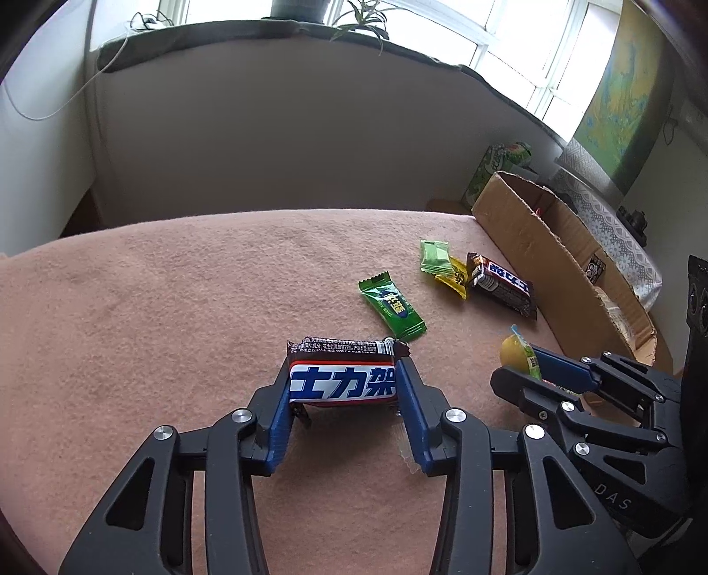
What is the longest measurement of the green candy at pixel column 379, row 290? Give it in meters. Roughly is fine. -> Approx. 0.05 meters
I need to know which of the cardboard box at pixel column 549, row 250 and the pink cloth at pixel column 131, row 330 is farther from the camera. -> The cardboard box
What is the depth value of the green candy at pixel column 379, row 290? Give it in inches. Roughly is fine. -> Approx. 7 inches
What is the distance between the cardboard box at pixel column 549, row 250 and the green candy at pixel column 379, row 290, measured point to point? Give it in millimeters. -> Approx. 163 millimeters
